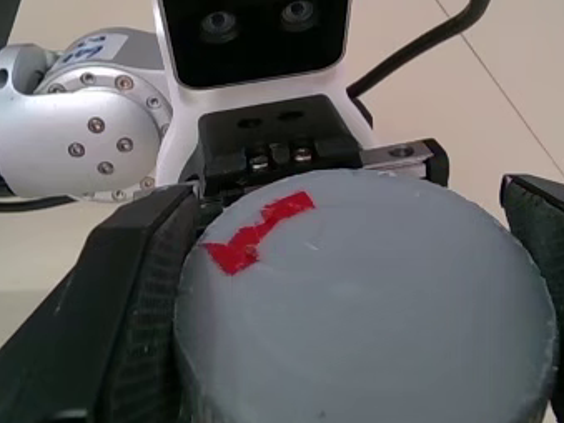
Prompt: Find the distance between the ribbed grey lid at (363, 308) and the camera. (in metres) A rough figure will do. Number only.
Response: 0.08

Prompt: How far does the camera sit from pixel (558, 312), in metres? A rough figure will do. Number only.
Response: 0.09

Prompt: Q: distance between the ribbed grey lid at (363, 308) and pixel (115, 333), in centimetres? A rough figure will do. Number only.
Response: 3

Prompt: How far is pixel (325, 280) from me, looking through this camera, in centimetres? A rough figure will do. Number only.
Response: 8

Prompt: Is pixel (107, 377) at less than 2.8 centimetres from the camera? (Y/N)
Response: N

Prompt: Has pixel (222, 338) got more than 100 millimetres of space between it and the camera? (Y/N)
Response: N

